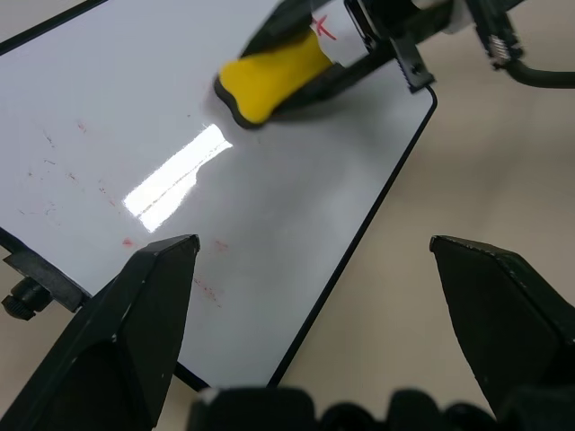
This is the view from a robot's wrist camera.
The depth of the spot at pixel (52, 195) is 5 inches.
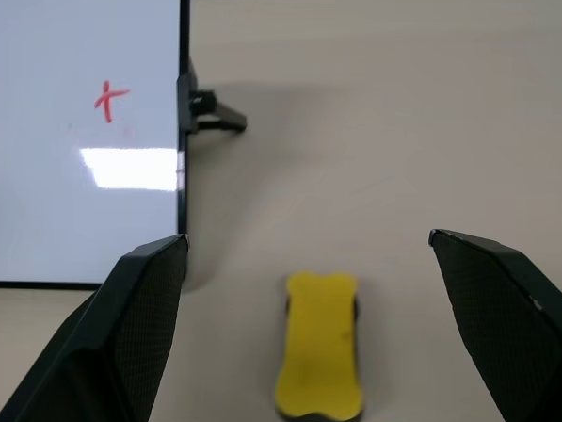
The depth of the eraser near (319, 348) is 8 inches.
